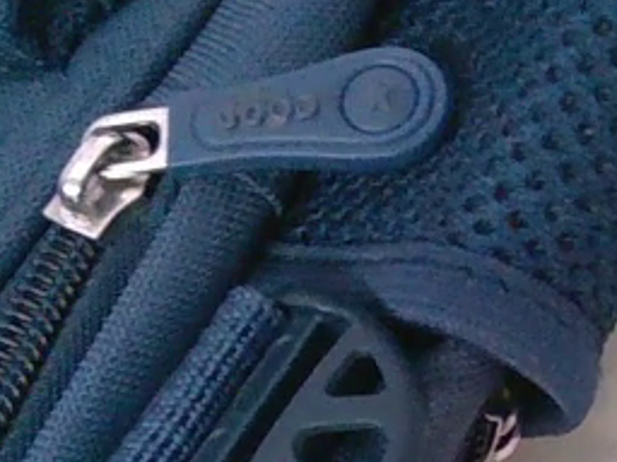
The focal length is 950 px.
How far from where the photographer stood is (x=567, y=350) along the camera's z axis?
0.10 meters

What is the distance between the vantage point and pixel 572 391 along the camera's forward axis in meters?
0.09

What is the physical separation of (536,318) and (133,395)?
4.3 centimetres

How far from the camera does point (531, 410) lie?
0.10m

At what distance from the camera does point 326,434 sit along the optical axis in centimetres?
9.2

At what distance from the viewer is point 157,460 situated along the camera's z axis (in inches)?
3.80

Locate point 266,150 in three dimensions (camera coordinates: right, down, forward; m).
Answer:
(-0.004, -0.008, 0.104)

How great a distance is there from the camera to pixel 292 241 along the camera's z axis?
108 millimetres

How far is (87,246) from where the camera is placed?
11.1cm

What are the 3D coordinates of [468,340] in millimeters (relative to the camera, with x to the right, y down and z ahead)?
(16, 11, 94)

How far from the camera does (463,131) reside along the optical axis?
10.4cm

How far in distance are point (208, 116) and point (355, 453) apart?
0.132 ft

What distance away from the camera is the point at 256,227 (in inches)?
4.27

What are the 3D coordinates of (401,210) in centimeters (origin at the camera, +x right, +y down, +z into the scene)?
(1.0, -0.2, 10.3)

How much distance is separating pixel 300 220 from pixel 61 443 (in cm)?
3.5

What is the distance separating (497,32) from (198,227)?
0.04m
